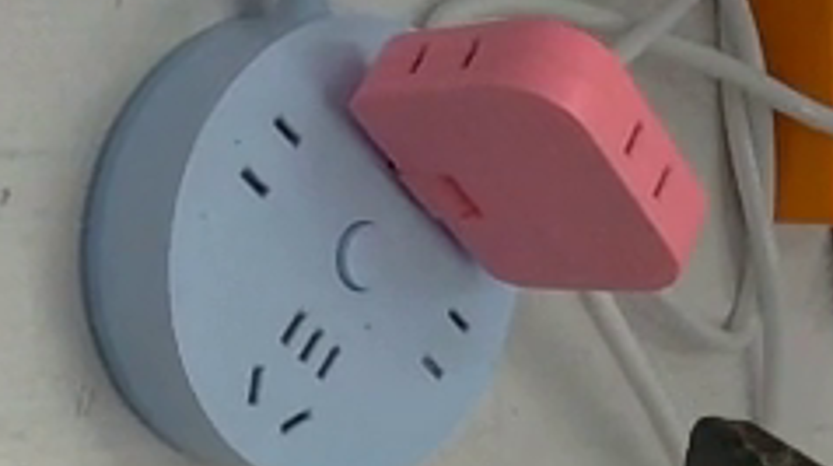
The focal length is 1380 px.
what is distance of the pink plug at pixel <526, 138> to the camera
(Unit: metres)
0.254 m
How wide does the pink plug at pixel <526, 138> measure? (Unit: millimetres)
70 mm
